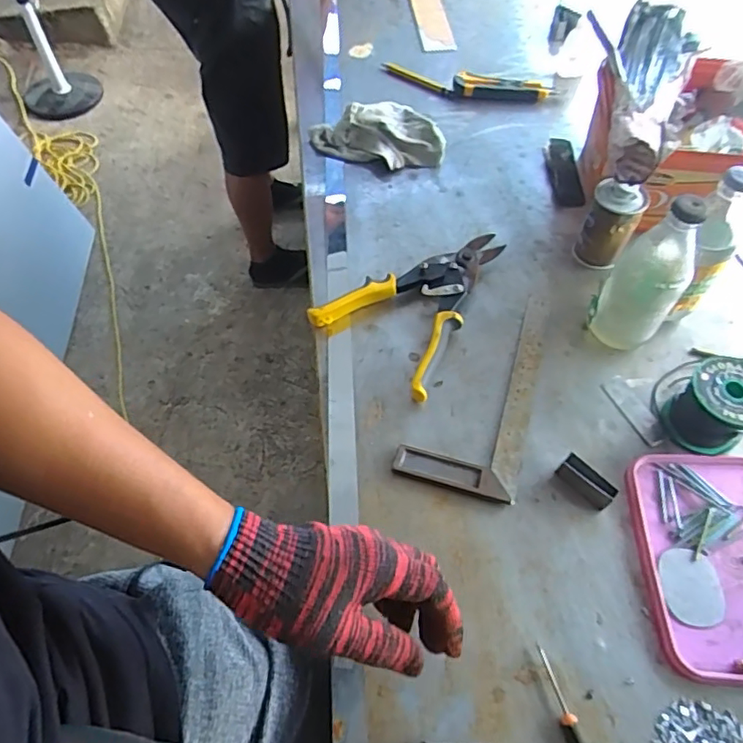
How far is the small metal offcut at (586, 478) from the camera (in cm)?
50.7
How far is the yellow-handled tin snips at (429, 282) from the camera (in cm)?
62.7
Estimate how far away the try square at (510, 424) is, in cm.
57.5
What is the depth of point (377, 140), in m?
0.752
